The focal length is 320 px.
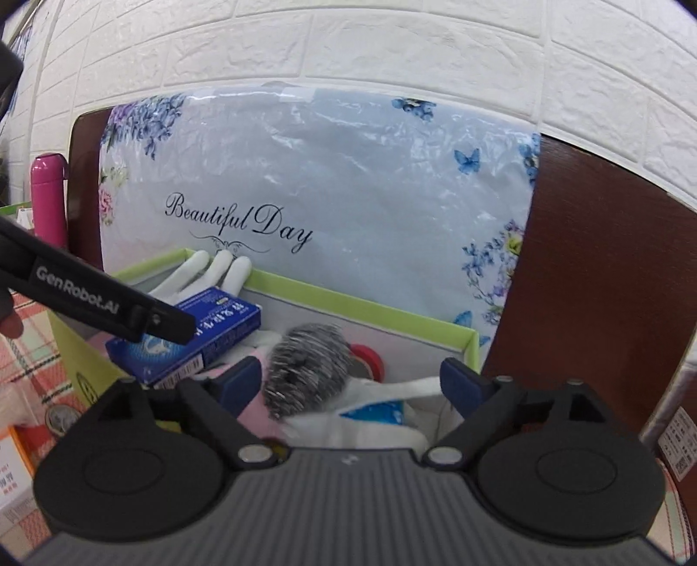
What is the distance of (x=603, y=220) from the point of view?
178 millimetres

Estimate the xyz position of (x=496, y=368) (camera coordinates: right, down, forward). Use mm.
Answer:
(118, 68, 235)

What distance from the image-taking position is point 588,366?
0.21m

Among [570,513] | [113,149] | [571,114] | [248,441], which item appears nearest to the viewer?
[570,513]

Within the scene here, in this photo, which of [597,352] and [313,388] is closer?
[313,388]

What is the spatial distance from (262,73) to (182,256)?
19.3 cm

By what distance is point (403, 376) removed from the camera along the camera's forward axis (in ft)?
0.82

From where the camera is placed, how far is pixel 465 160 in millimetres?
201

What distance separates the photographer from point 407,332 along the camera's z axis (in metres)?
0.24

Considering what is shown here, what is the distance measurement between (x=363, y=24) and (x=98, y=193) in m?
0.39

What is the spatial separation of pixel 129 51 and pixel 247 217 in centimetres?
35.3

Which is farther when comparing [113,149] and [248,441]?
[113,149]

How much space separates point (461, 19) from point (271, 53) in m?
0.17

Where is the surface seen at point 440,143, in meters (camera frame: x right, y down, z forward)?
(0.063, -0.096, 0.203)

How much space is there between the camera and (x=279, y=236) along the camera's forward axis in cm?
26.0

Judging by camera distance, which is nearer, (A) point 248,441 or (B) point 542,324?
(A) point 248,441

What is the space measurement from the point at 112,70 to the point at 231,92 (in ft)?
0.97

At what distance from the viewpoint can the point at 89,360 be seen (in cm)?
13.6

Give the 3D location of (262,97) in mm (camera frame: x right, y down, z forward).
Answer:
(-74, -156, 233)

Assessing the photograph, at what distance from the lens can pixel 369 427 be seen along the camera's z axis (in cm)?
15.4

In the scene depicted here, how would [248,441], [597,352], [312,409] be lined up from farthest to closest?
1. [597,352]
2. [312,409]
3. [248,441]

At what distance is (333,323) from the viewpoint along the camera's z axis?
25.5 centimetres

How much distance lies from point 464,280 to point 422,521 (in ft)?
0.66
